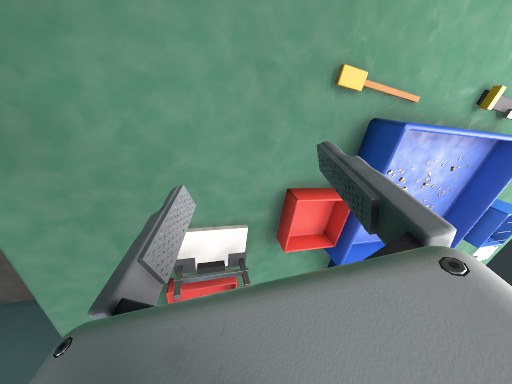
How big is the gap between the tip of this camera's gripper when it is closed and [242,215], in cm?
32.7

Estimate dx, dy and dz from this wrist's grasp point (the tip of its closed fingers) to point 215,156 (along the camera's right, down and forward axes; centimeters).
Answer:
(-7.8, -6.0, 22.9)

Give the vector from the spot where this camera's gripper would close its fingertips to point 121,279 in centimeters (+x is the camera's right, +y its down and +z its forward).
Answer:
(-5.4, 4.9, -6.6)

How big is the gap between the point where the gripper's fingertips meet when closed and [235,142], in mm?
246

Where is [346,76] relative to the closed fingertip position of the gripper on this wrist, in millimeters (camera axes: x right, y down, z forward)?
(176, -208, 207)

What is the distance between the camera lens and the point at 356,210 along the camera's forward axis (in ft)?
0.303

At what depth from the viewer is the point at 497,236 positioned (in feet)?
2.181

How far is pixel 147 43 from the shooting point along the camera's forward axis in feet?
0.887

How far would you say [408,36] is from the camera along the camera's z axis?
1.182 ft

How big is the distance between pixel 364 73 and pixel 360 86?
0.86 inches

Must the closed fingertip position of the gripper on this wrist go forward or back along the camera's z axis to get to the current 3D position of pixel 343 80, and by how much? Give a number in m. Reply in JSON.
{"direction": "forward", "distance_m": 0.209}

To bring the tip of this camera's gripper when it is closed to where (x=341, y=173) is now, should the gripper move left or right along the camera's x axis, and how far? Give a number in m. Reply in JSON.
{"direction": "right", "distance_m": 0.049}

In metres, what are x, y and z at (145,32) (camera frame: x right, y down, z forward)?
(-0.157, -0.227, 0.264)

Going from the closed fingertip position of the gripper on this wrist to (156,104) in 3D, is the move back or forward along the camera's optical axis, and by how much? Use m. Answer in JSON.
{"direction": "forward", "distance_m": 0.162}

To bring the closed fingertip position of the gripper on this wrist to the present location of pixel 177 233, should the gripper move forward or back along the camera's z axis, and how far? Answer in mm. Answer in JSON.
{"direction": "back", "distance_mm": 25}

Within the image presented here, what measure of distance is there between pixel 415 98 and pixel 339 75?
0.703 ft

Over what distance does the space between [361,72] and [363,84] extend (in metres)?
0.023

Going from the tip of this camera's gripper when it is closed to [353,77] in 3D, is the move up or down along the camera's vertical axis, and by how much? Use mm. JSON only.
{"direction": "up", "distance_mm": 209}

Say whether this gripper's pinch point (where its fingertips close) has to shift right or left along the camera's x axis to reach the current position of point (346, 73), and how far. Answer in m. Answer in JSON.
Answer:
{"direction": "right", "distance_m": 0.174}

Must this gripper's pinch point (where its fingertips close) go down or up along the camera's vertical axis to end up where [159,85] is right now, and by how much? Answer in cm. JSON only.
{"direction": "up", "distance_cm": 15.9}
